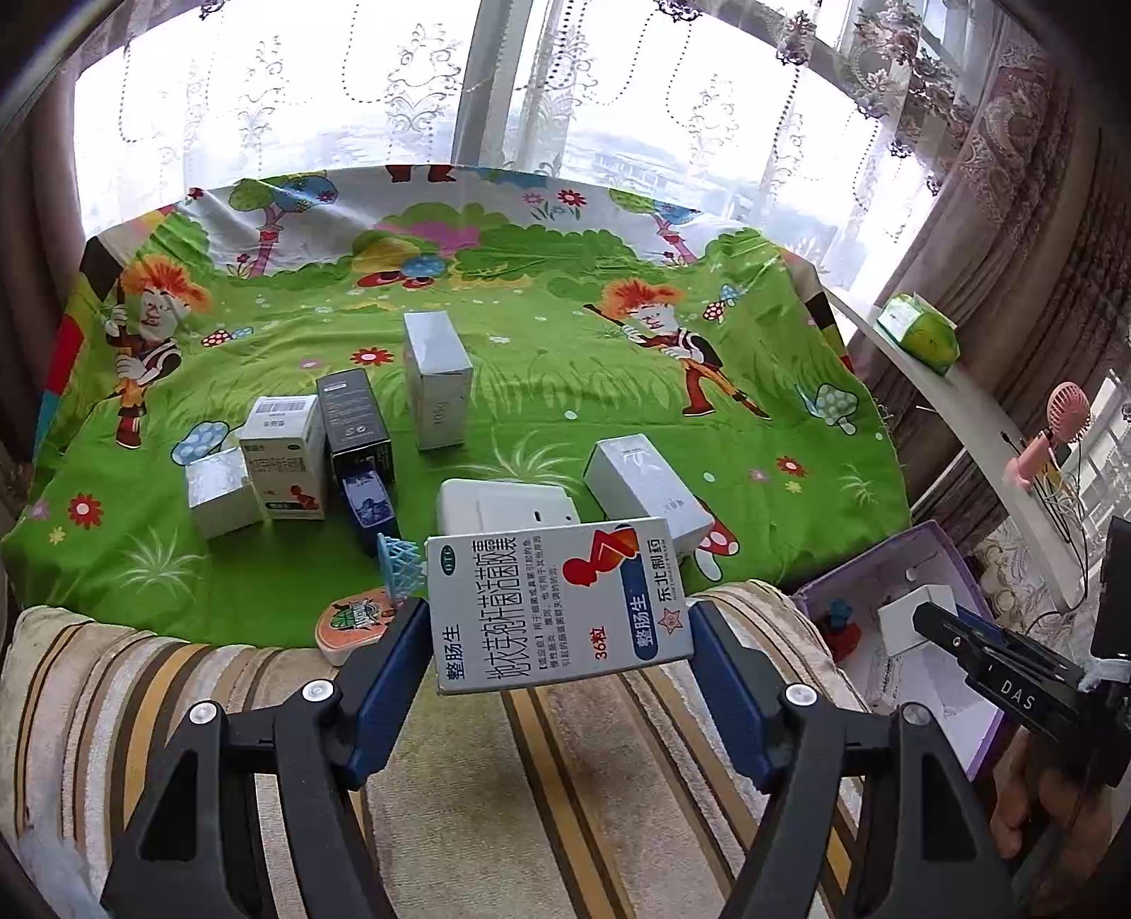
true width of the medicine box at x=548, y=604: 4 cm.
the tall white box at x=284, y=432 compared to the medicine box at x=548, y=604, nearer: The medicine box.
measured depth of the black box at x=359, y=442: 24 cm.
line length the black box at x=359, y=442 to the tall white box at x=284, y=432: 5 cm.
